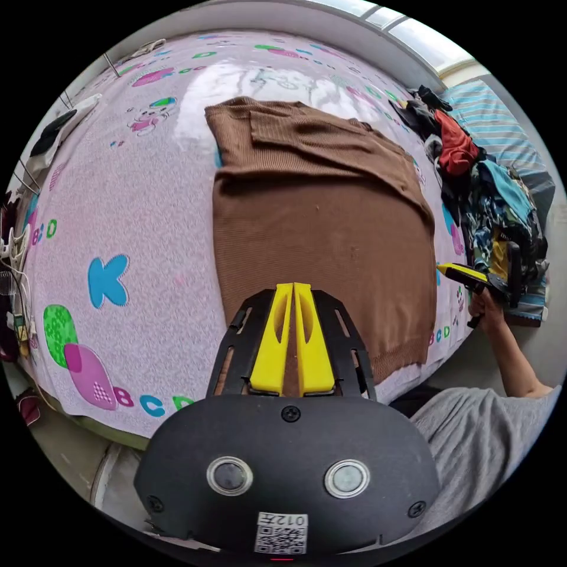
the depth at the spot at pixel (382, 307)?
About 270 mm.
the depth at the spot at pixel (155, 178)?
About 169 mm.
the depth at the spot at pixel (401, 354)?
About 294 mm.
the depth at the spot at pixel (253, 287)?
About 213 mm.
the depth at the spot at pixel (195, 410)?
About 45 mm.
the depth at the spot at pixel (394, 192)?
About 287 mm.
